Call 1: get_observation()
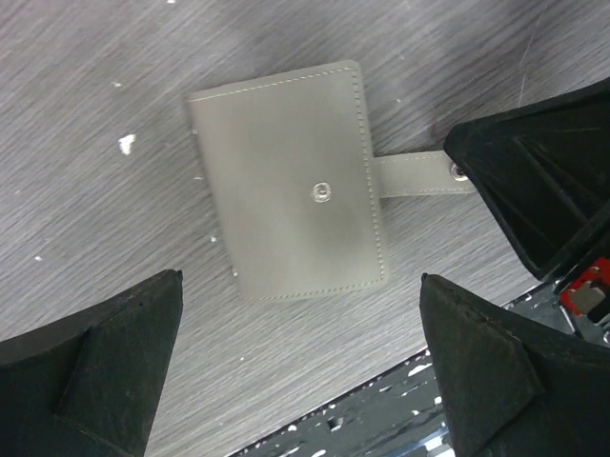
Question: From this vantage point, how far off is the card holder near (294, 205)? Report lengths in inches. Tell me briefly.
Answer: Around 7.3 inches.

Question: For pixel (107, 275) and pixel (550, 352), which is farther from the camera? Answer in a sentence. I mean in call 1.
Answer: Pixel (107, 275) lies farther out.

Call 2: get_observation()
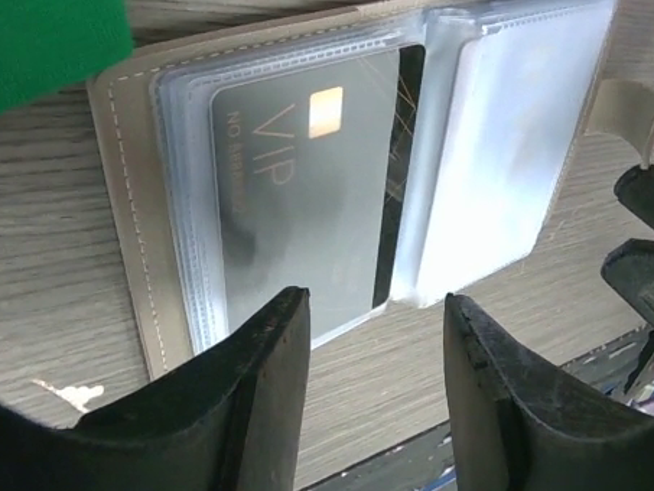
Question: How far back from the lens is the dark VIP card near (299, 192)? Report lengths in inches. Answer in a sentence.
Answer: That's 5.7 inches.

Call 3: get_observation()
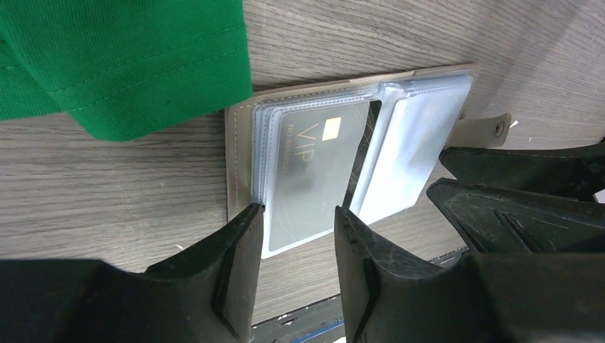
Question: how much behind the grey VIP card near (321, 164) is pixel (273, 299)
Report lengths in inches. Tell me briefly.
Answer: 3.4 inches behind.

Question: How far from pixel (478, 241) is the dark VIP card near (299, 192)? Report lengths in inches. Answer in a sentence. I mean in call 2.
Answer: I'd say 3.1 inches.

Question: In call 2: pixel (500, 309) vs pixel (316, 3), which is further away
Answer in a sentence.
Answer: It would be pixel (500, 309).

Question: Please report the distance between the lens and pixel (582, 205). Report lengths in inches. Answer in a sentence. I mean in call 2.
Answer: It's roughly 10.3 inches from the lens.

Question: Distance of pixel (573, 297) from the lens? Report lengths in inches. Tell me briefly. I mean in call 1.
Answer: 4.7 inches, roughly.

